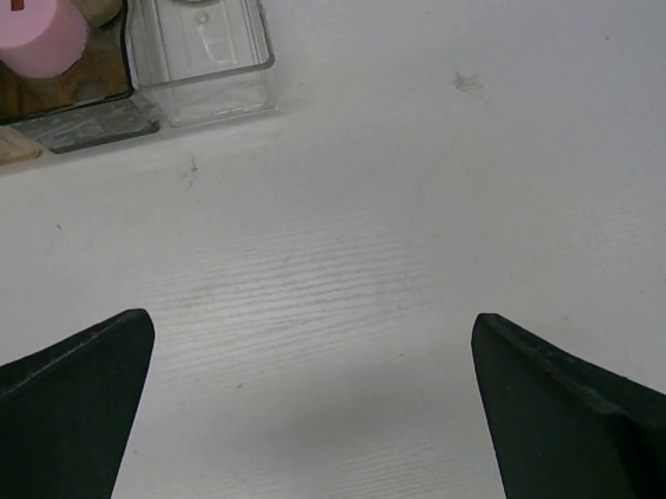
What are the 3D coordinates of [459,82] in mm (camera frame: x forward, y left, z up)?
(373, -86, 114)

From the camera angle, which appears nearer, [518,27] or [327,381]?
[327,381]

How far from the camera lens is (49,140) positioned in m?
0.336

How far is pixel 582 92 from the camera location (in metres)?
0.373

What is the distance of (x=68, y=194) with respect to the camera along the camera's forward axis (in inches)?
14.04

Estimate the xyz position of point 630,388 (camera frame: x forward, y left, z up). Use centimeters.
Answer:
(9.0, -5.0, -2.3)

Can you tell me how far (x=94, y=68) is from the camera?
11.68 inches

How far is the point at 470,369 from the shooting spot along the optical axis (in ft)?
1.113

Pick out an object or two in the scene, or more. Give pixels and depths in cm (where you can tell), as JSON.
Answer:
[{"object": "tray", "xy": [208, 69]}, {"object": "pink-capped bottle", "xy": [27, 17], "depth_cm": 25.9}]

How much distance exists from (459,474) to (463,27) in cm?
29.8

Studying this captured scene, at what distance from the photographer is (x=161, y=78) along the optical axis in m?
0.371

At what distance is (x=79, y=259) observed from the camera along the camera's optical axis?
0.349 metres

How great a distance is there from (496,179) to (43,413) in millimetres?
320

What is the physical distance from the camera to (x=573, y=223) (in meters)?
0.356

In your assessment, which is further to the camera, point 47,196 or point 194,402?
point 47,196

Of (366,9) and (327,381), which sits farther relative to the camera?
(366,9)

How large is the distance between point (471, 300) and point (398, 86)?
0.500 ft

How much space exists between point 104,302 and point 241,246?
0.311ft
